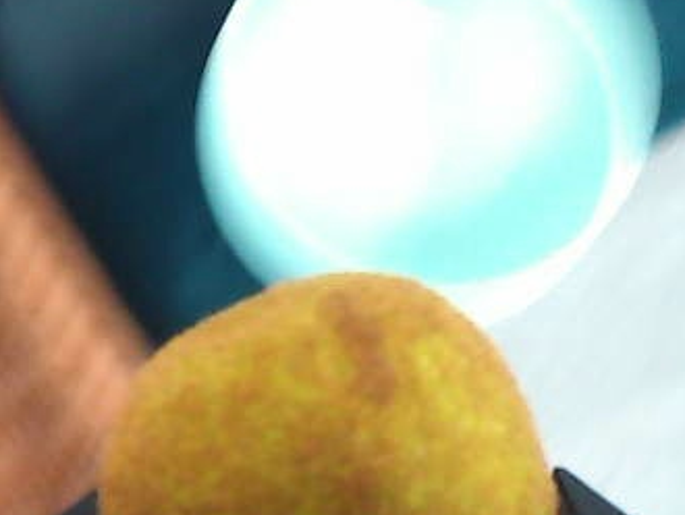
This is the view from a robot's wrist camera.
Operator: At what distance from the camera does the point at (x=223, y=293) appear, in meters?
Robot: 0.320
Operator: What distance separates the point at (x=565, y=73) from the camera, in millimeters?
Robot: 301
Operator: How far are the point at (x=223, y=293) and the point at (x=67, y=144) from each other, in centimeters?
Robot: 7.2
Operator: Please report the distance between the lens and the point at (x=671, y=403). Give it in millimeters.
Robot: 328
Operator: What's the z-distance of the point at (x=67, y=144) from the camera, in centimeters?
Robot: 31.8
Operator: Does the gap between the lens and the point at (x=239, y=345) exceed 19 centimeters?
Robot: no
